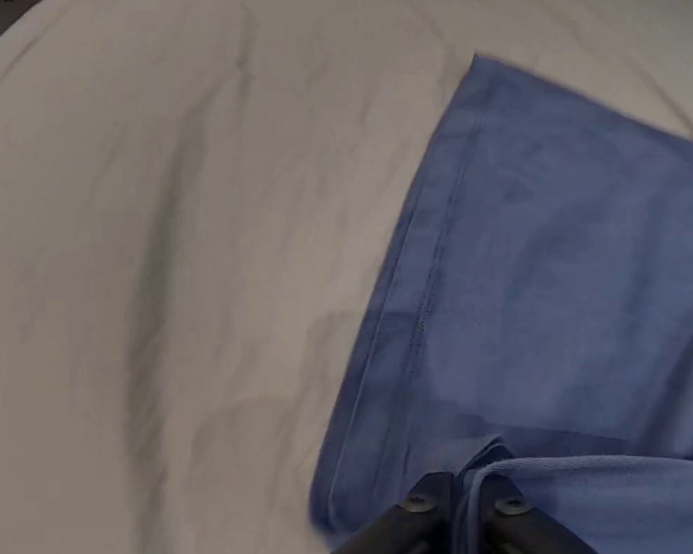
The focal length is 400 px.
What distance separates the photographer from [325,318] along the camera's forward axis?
0.579ft

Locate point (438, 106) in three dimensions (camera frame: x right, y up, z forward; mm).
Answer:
(54, 111, 238)

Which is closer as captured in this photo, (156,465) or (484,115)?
(156,465)

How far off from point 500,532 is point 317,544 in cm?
9.4

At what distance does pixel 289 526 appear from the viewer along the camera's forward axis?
13.7cm

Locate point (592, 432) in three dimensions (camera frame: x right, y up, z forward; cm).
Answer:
(10.3, -6.8, 13.8)

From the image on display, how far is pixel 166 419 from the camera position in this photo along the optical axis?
0.163 meters

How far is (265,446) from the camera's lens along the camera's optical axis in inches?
6.03

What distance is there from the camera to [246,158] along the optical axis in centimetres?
22.6

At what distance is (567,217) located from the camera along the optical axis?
0.193m

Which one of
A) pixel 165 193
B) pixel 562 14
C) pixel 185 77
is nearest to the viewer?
pixel 165 193

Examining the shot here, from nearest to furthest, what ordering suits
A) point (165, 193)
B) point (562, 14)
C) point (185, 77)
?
point (165, 193) < point (185, 77) < point (562, 14)

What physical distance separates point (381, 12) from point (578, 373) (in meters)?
0.327

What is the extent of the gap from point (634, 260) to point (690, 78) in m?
0.307

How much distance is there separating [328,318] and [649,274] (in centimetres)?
17.2

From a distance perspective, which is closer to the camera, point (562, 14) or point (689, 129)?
point (689, 129)

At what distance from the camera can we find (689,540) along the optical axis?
0.340 ft

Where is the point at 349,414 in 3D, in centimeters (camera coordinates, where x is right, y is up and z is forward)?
(-0.1, -5.5, 15.5)

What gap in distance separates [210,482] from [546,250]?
0.192 meters

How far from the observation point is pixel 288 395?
0.162 meters

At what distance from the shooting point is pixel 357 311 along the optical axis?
176mm

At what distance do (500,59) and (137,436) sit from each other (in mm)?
336

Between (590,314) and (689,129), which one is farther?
(689,129)
